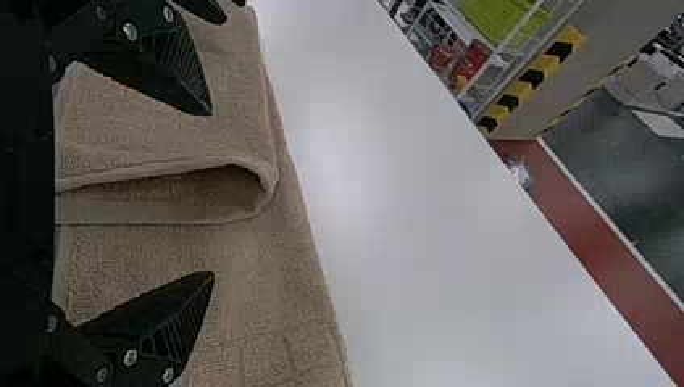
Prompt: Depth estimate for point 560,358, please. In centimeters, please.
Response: 33.3

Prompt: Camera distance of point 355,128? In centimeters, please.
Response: 41.3

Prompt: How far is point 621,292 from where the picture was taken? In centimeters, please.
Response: 221.6

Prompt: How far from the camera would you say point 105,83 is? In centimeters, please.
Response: 27.7

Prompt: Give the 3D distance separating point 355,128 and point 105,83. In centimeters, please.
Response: 24.4

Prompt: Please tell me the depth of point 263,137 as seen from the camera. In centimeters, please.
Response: 30.5

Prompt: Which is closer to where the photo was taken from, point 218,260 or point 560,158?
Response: point 218,260

